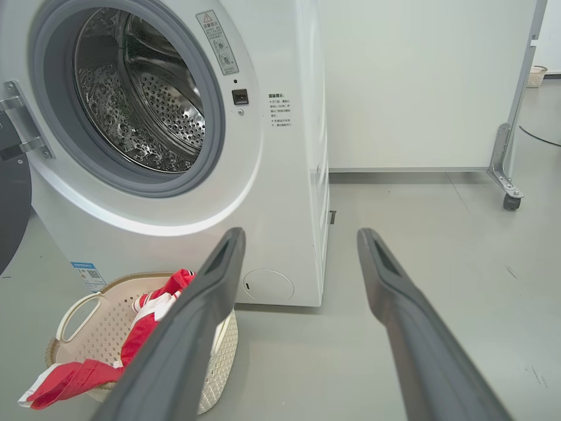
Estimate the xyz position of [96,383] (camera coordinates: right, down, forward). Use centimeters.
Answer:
(-25.7, 24.0, 38.2)

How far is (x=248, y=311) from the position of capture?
0.66m

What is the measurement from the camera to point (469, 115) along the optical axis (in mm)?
903

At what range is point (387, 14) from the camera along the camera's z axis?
0.81 m

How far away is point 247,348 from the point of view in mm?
582

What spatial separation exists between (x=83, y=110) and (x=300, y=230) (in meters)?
0.48

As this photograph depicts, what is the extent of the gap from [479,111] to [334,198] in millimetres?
530

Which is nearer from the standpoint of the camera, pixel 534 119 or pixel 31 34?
pixel 31 34

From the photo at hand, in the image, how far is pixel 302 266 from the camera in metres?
0.56

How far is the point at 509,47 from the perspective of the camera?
2.561ft

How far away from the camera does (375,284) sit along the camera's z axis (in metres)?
0.09

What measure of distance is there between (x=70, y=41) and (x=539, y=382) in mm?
990

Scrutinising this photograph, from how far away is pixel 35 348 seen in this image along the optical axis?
2.075ft

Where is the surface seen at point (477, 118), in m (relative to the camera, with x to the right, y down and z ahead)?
(0.625, -0.292, 0.903)

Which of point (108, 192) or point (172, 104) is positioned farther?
point (172, 104)

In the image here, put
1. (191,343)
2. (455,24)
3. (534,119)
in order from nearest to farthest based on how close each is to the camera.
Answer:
(191,343)
(455,24)
(534,119)

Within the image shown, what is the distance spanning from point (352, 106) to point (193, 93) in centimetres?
49.9

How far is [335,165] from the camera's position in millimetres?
1082

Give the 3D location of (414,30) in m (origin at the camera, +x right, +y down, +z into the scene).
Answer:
(0.373, -0.504, 0.814)

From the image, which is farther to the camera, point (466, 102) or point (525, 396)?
point (466, 102)

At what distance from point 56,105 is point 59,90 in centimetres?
2.6

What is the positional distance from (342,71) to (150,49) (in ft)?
1.79

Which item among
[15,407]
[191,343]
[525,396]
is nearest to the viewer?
[191,343]
